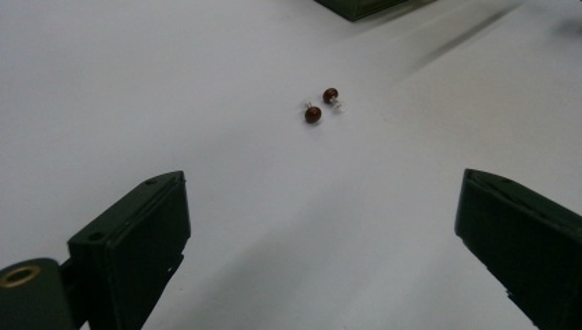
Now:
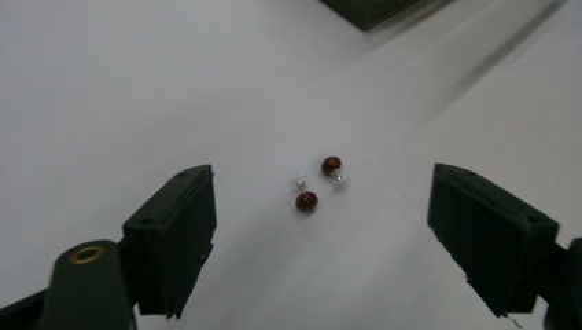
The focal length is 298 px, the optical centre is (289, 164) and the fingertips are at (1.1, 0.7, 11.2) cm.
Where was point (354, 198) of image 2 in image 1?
[349, 119]
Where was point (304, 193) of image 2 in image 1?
[310, 107]
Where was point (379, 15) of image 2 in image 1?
[364, 12]
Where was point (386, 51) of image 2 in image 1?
[367, 35]
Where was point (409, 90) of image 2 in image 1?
[387, 58]
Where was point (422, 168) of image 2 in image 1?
[399, 105]
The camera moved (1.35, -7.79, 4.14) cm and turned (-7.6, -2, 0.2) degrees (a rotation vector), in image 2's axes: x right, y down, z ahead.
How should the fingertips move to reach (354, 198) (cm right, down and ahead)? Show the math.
In image 1: (349, 119)
Lens distortion: small
With the camera's turn undone = (349, 119) rotated by (7.6, 2, -0.2) degrees = (362, 77)
Shift in y = 77 − 198 = -121 px
Pixels from centre = 77 − 164 = -87 px
Depth = (focal length × move down − pixels from centre × move ahead) ÷ shift = (298 × (-7.79) − (-87) × 4.14) ÷ (-121) = (-2321.42 − (-360.18)) ÷ (-121) = -1961.24 ÷ (-121) = 16.2 cm
Right of the camera = (x − centre x) × depth ÷ focal length = (354 − 289) × 16.2 ÷ 298 = 3.5 cm
Down from the camera = (y − centre y) × depth ÷ focal length = (198 − 164) × 16.2 ÷ 298 = 1.8 cm
Offset = (right, down, depth) − fingertips = (3.5, 1.8, 16.2) − (1.1, 0.7, 11.2) = (2.4, 1.1, 5.0) cm
Would the fingertips close on that exact spot? no
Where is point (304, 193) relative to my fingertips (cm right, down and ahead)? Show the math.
In image 1: (310, 107)
Lens distortion: small
With the camera's turn undone = (310, 107) rotated by (7.6, 2, -0.2) degrees = (321, 64)
Shift in y = 64 − 193 = -129 px
Pixels from centre = 64 − 164 = -100 px
Depth = (focal length × move down − pixels from centre × move ahead) ÷ shift = (298 × (-7.79) − (-100) × 4.14) ÷ (-129) = (-2321.42 − (-414)) ÷ (-129) = -1907.42 ÷ (-129) = 14.8 cm
Right of the camera = (x − centre x) × depth ÷ focal length = (304 − 289) × 14.8 ÷ 298 = 0.7 cm
Down from the camera = (y − centre y) × depth ÷ focal length = (193 − 164) × 14.8 ÷ 298 = 1.4 cm
Offset = (right, down, depth) − fingertips = (0.7, 1.4, 14.8) − (1.1, 0.7, 11.2) = (-0.4, 0.7, 3.6) cm
Would the fingertips close on that exact spot? no
